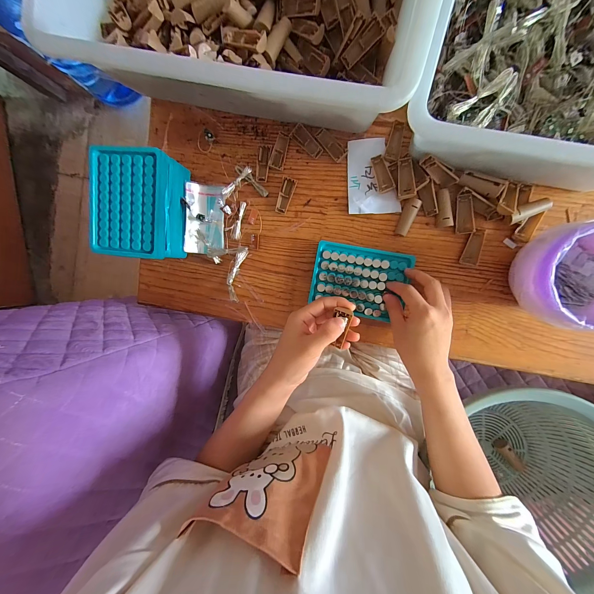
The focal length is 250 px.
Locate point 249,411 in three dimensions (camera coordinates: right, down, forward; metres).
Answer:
(-0.056, 0.133, 0.292)

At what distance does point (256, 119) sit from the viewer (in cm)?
35.9

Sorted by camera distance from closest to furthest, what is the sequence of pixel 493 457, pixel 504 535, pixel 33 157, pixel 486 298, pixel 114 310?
pixel 504 535, pixel 486 298, pixel 114 310, pixel 493 457, pixel 33 157

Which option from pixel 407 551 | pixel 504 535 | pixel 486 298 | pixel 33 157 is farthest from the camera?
pixel 33 157

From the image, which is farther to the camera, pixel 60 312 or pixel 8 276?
pixel 8 276

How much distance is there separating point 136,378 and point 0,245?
3.759 feet

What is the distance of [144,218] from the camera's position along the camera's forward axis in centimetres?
31.2

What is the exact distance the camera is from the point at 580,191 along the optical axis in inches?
12.24

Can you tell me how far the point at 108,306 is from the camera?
409 millimetres

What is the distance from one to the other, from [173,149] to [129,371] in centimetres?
32.2

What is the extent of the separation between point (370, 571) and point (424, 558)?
1.67 inches

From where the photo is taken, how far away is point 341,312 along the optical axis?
0.270 meters

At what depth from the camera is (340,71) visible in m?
0.303

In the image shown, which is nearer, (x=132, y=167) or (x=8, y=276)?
(x=132, y=167)

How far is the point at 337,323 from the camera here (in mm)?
262

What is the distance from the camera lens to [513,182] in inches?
12.59

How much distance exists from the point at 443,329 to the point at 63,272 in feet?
4.271

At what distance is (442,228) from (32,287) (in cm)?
146.5

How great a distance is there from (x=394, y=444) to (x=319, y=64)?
0.447 m

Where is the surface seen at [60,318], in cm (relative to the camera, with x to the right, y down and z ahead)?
(-30.5, 2.8, 32.2)

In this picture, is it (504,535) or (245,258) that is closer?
(504,535)

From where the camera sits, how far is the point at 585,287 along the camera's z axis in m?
0.292

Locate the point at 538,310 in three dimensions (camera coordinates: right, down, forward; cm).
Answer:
(27.0, 1.5, 27.9)
